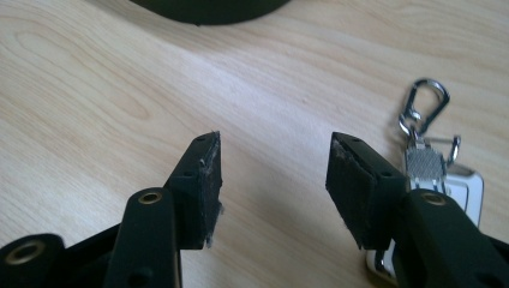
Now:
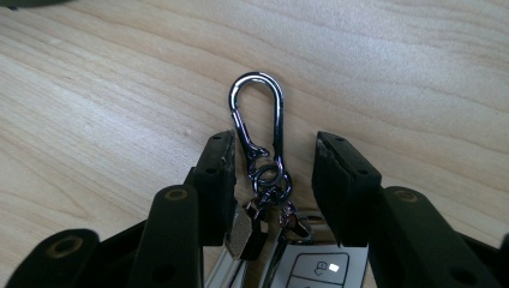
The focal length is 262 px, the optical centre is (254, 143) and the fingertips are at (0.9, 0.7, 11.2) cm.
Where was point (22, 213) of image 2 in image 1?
[160, 154]
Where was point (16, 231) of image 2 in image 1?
[144, 167]
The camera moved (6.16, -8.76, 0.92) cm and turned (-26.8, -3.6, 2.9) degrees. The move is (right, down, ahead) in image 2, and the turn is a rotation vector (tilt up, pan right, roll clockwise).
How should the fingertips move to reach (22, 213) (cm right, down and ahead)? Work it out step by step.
In image 1: (160, 154)
Lens distortion: small
Without the rotation = (160, 154) rotated by (26.8, 3.6, -2.9) degrees = (168, 30)
Shift in y = 30 − 213 = -183 px
Pixels from centre = 30 − 143 = -113 px
Depth = (focal length × move down − pixels from centre × move ahead) / shift = (262 × (-8.76) − (-113) × 0.92) / (-183) = (-2295.12 − (-103.96)) / (-183) = -2191.16 / (-183) = 12.0 cm
Right of the camera = (x − centre x) × depth / focal length = (22 − 254) × 12.0 / 262 = -10.6 cm
Down from the camera = (y − centre y) × depth / focal length = (213 − 143) × 12.0 / 262 = 3.2 cm
From the fingertips = (right, down, depth) − fingertips = (-10.6, 3.2, 12.0) − (0.9, 0.7, 11.2) = (-11.5, 2.5, 0.8) cm
Between the fingers? no
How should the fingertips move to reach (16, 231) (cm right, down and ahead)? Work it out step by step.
In image 1: (144, 167)
Lens distortion: small
Without the rotation = (144, 167) rotated by (26.8, 3.6, -2.9) degrees = (155, 46)
Shift in y = 46 − 231 = -185 px
Pixels from centre = 46 − 143 = -97 px
Depth = (focal length × move down − pixels from centre × move ahead) / shift = (262 × (-8.76) − (-97) × 0.92) / (-185) = (-2295.12 − (-89.24)) / (-185) = -2205.88 / (-185) = 11.9 cm
Right of the camera = (x − centre x) × depth / focal length = (16 − 254) × 11.9 / 262 = -10.8 cm
Down from the camera = (y − centre y) × depth / focal length = (231 − 143) × 11.9 / 262 = 4.0 cm
From the fingertips = (right, down, depth) − fingertips = (-10.8, 4.0, 11.9) − (0.9, 0.7, 11.2) = (-11.7, 3.3, 0.7) cm
Between the fingers? no
